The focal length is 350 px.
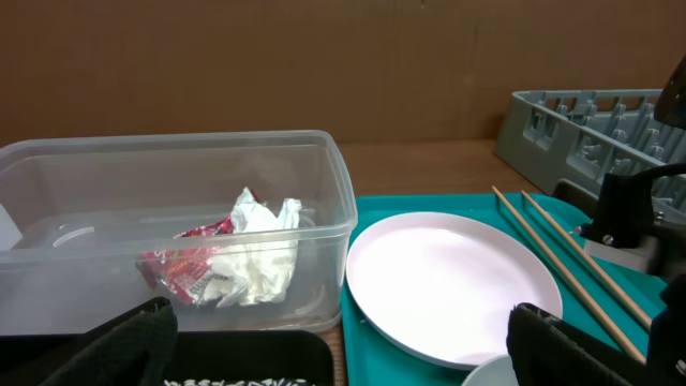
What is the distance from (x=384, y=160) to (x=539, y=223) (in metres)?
0.244

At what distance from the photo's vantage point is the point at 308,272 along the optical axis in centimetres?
26.2

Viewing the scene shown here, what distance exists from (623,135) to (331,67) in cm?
51.1

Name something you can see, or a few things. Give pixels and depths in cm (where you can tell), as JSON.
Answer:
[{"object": "chopsticks", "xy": [570, 243], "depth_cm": 36.8}, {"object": "tub", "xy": [321, 193]}, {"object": "plate", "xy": [450, 280], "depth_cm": 32.7}]

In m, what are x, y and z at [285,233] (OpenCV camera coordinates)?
(-0.038, 0.025, 0.226)

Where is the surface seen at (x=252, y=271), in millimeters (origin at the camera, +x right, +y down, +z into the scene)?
(-69, 58, 260)

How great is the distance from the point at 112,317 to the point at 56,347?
0.036 metres

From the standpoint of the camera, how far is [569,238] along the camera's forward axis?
370mm

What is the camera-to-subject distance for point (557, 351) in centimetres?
7.5

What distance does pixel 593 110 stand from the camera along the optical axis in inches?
23.38

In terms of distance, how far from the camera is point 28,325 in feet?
0.737

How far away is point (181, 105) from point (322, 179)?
1.036 ft

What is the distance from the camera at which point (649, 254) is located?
18.6 cm

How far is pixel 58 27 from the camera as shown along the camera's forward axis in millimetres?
473

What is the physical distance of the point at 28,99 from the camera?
0.515 meters

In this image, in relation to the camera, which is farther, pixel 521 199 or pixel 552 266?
pixel 521 199

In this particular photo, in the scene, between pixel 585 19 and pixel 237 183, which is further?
pixel 585 19

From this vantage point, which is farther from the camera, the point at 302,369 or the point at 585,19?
the point at 585,19
